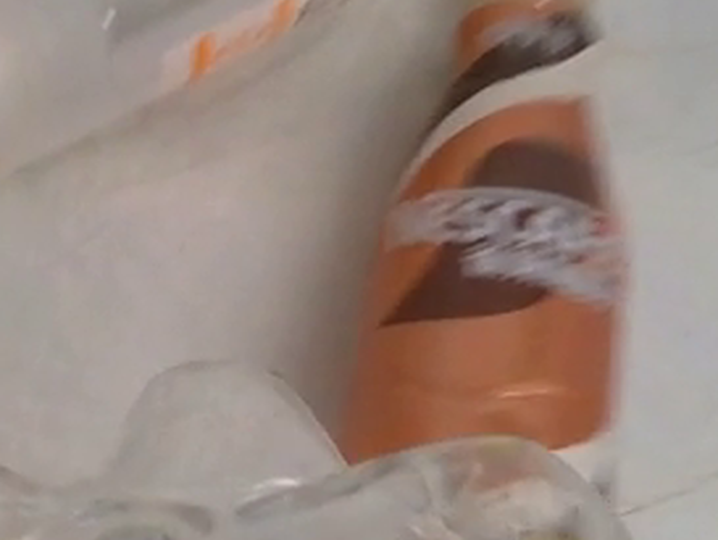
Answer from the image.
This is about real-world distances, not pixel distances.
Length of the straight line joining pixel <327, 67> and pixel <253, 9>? Roughly 5.8 centimetres.
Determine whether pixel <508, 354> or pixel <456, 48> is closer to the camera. Pixel <508, 354>.
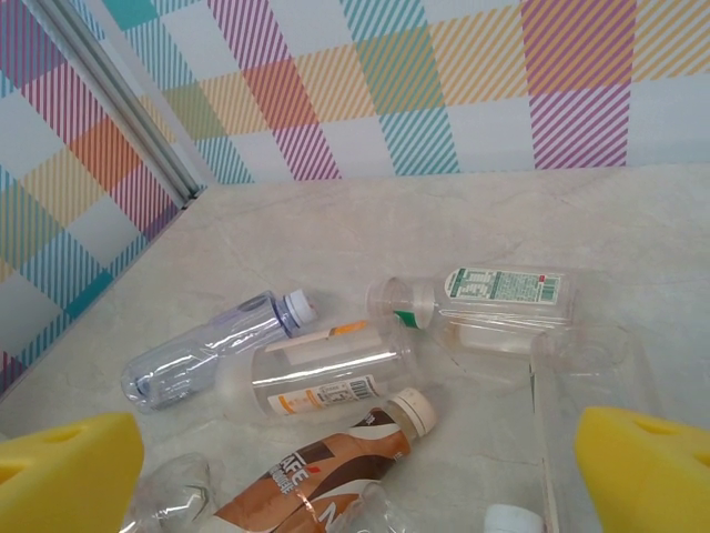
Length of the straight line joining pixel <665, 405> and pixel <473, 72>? Roughly 34.2 centimetres.
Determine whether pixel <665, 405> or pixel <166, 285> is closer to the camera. Pixel <665, 405>.
